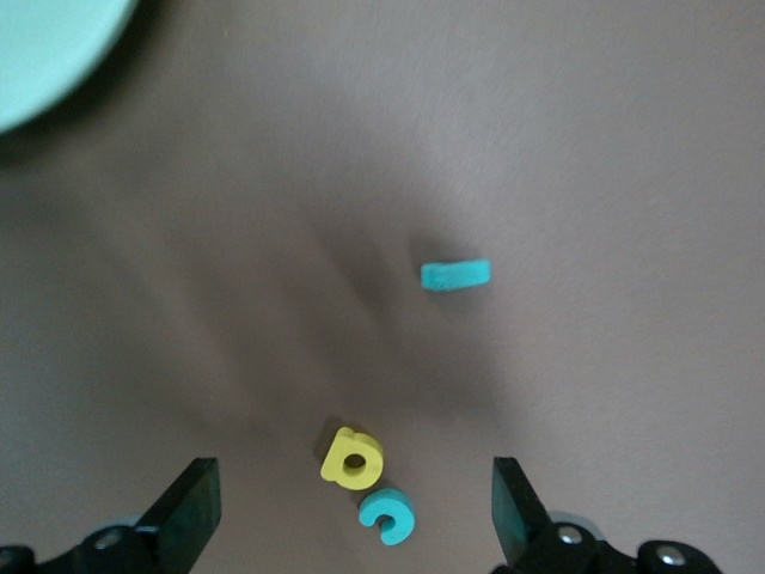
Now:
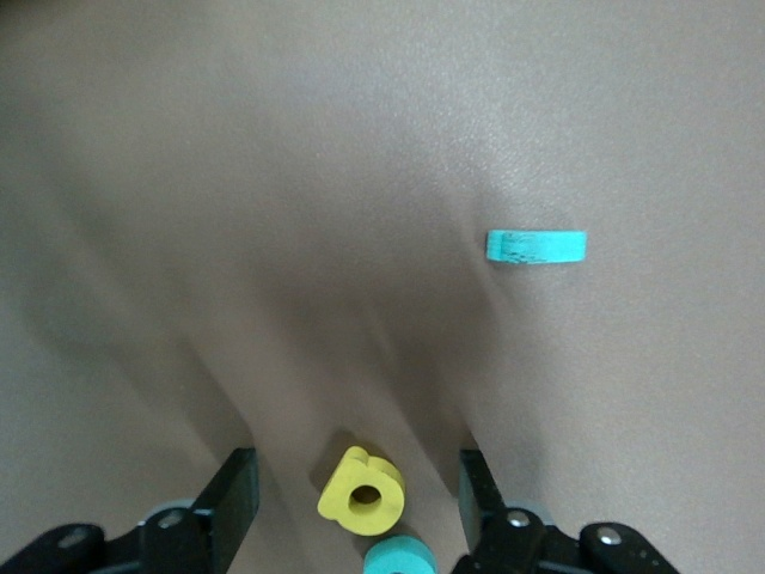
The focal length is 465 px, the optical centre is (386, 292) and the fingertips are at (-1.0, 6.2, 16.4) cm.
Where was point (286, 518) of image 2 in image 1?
[297, 482]
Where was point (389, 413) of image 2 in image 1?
[365, 401]
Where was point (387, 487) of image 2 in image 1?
[370, 454]
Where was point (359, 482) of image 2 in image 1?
[348, 452]
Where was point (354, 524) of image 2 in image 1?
[348, 482]
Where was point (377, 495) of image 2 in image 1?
[363, 460]
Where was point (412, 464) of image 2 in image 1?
[388, 435]
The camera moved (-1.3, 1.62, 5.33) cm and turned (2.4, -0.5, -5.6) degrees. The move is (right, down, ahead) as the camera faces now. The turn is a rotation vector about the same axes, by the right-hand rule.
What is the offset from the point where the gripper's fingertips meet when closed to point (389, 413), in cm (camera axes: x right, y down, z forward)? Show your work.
Same point in image 1: (365, 401)
Lens distortion: small
Corrected for the turn = (365, 401) rotated by (-2.4, 0.5, 5.6) degrees = (357, 419)
Parallax in x = 357 - 389 = -32 px
Pixels from centre = 357 - 386 = -29 px
Depth = (focal length * move right - pixels from centre * move ahead) / parallax = (465 * (-1.3) - (-29) * 5.33) / (-32) = (-604.5 - (-154.57)) / (-32) = -449.93 / (-32) = 14.1 cm
Right of the camera = (x - centre x) * depth / focal length = (389 - 386) * 14.1 / 465 = 0.1 cm
Down from the camera = (y - centre y) * depth / focal length = (413 - 292) * 14.1 / 465 = 3.7 cm
From the fingertips = (right, down, depth) - fingertips = (0.1, 3.7, 14.1) - (-1.0, 6.2, 16.4) = (1.1, -2.5, -2.3) cm
Between the fingers? no
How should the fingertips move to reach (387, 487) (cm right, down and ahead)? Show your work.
Same point in image 1: (370, 454)
Lens distortion: small
Corrected for the turn = (370, 454) rotated by (-2.4, 0.5, 5.6) degrees = (357, 474)
Parallax in x = 357 - 387 = -30 px
Pixels from centre = 357 - 386 = -29 px
Depth = (focal length * move right - pixels from centre * move ahead) / parallax = (465 * (-1.3) - (-29) * 5.33) / (-30) = (-604.5 - (-154.57)) / (-30) = -449.93 / (-30) = 15.0 cm
Right of the camera = (x - centre x) * depth / focal length = (387 - 386) * 15.0 / 465 = 0.0 cm
Down from the camera = (y - centre y) * depth / focal length = (487 - 292) * 15.0 / 465 = 6.3 cm
From the fingertips = (right, down, depth) - fingertips = (0.0, 6.3, 15.0) - (-1.0, 6.2, 16.4) = (1.0, 0.1, -1.4) cm
Between the fingers? yes
